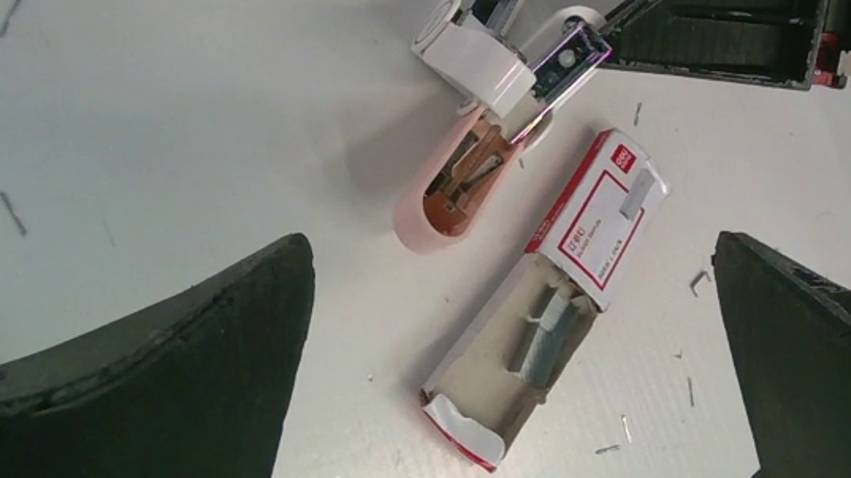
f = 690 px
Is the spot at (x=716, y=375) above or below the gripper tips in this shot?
Below.

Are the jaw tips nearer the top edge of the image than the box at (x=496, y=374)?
Yes.

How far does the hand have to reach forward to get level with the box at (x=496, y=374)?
Approx. 0.018 m.

